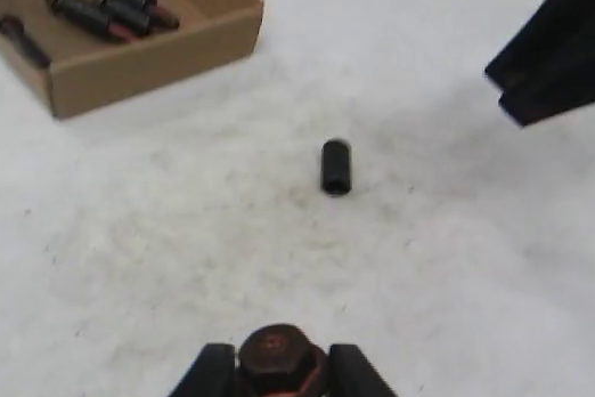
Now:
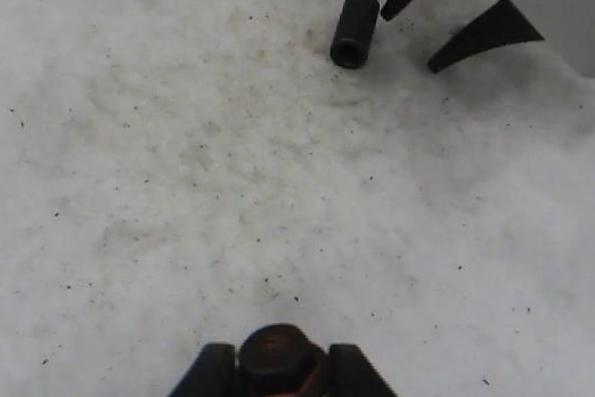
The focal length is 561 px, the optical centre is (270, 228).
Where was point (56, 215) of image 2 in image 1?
[76, 335]
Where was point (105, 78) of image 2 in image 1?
[124, 223]
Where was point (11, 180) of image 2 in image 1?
[42, 306]
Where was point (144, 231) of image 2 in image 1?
[149, 348]
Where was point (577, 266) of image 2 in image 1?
[527, 385]
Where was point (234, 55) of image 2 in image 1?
[230, 205]
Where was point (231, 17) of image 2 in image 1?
[229, 176]
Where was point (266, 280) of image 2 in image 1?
hidden
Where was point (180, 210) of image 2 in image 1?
[181, 331]
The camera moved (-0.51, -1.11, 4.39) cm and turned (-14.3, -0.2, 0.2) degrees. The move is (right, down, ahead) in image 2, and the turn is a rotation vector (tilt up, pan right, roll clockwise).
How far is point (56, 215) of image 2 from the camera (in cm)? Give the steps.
Same point in image 1: (76, 335)
Lens distortion: small
Corrected for the turn = (76, 335) rotated by (14.3, 0.2, -0.2) degrees = (81, 194)
Parallax in x = 81 - 56 = 25 px
Pixels from centre = 81 - 270 = -189 px
Depth = (focal length * move right - pixels from centre * move ahead) / parallax = (561 * (-0.51) - (-189) * 4.39) / 25 = (-286.11 - (-829.71)) / 25 = 543.6 / 25 = 21.7 cm
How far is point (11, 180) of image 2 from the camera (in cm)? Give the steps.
Same point in image 1: (42, 306)
Lens distortion: small
Corrected for the turn = (42, 306) rotated by (14.3, 0.2, -0.2) degrees = (45, 166)
Parallax in x = 45 - 11 = 34 px
Pixels from centre = 45 - 270 = -225 px
Depth = (focal length * move right - pixels from centre * move ahead) / parallax = (561 * (-0.51) - (-225) * 4.39) / 34 = (-286.11 - (-987.75)) / 34 = 701.64 / 34 = 20.6 cm
